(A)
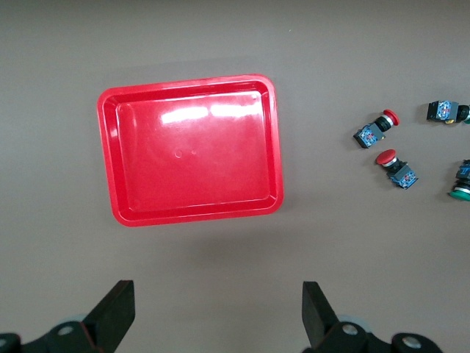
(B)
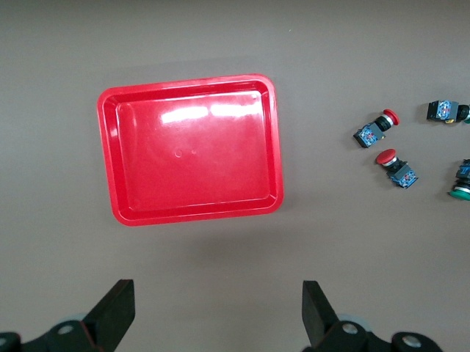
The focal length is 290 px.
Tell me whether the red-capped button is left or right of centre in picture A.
right
